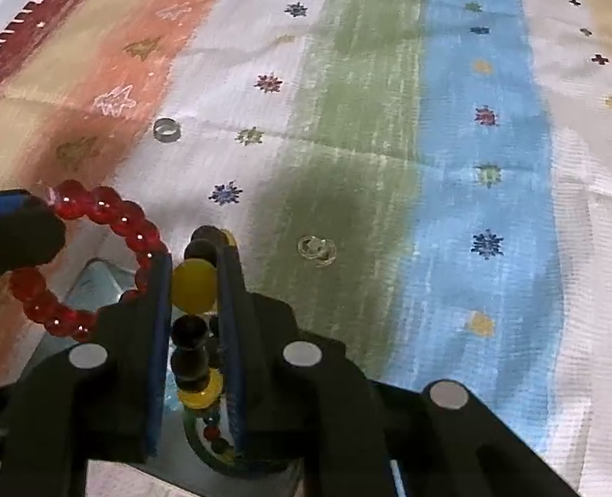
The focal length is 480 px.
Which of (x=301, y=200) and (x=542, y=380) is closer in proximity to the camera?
(x=542, y=380)

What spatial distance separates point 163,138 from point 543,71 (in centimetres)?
35.9

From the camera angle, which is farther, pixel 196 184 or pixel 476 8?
pixel 476 8

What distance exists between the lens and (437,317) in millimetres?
292

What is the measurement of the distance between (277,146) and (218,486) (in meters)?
0.243

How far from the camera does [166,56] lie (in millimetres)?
405

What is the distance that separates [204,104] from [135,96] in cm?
6.5

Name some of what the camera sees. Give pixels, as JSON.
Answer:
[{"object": "clear ring", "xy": [315, 248]}, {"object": "multicoloured bead bracelet", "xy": [209, 436]}, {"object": "black-and-yellow bead bracelet", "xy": [194, 281]}]

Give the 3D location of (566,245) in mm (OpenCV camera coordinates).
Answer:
(193, 7, 313)

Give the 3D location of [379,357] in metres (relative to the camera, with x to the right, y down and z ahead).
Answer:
(0.046, 0.066, 0.281)

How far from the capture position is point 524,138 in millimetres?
358

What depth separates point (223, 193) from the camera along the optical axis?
334 mm

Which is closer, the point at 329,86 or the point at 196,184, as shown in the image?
the point at 196,184

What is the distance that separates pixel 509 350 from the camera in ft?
0.911

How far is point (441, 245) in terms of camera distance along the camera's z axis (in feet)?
1.039

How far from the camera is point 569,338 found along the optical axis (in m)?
0.279

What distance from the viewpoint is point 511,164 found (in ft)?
1.136

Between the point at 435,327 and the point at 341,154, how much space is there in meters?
0.148
